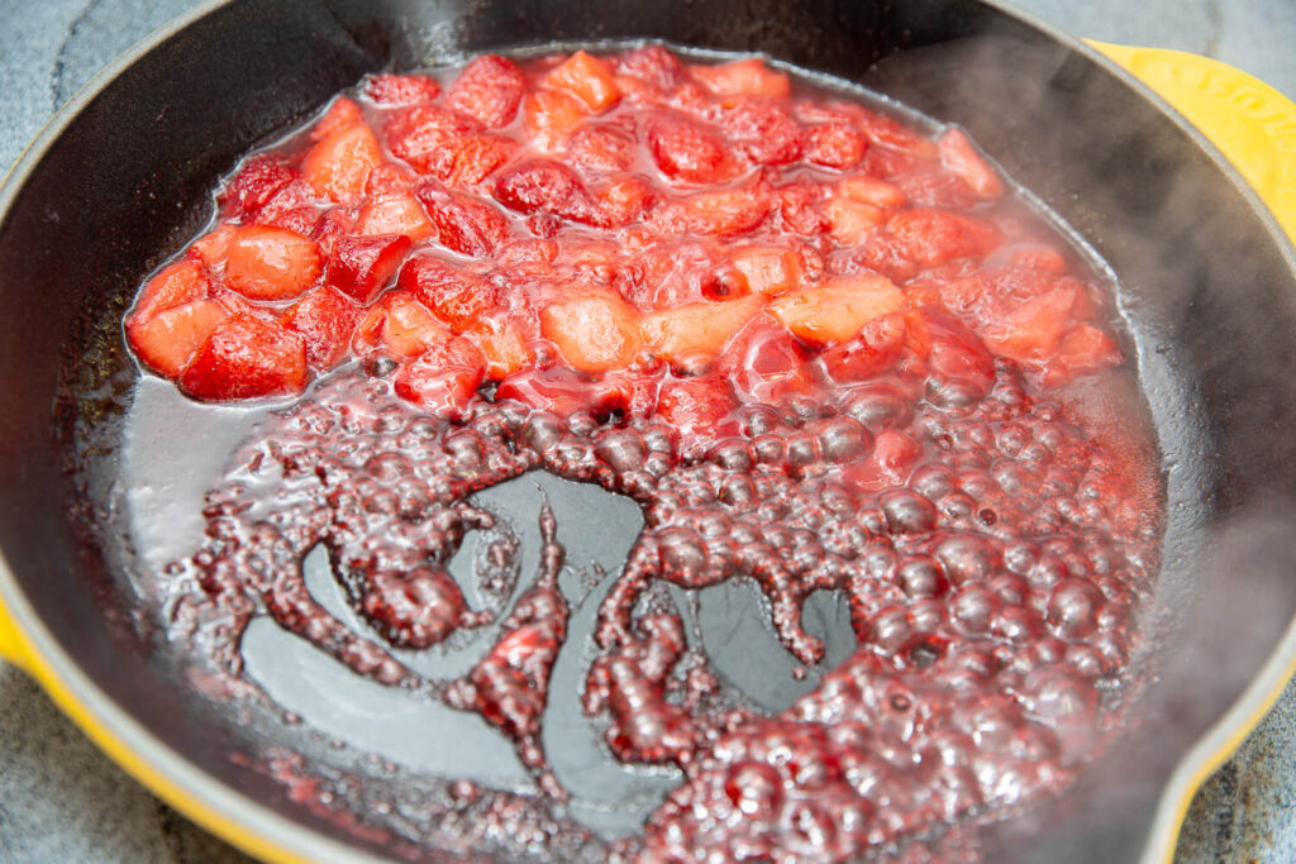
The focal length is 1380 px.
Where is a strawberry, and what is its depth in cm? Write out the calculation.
Position in the image: (835, 308)
Edge pixels: (778, 320), (901, 292)
Apparent span = sqrt((901 - 778)^2 + (320 - 292)^2) = 126 px
Actual span ≈ 2.7 cm
Depth = focal length * actual span / apparent span = 1380 * 2.7 / 126 = 29.6 cm
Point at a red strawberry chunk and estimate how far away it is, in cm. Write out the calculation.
Position in the image: (247, 362)
Edge pixels: (180, 377), (305, 353)
Apparent span = sqrt((305 - 180)^2 + (377 - 353)^2) = 127 px
Actual span ≈ 2.5 cm
Depth = focal length * actual span / apparent span = 1380 * 2.5 / 127 = 27.2 cm
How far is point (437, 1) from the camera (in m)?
0.354
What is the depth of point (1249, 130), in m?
0.309
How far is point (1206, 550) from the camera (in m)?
0.276
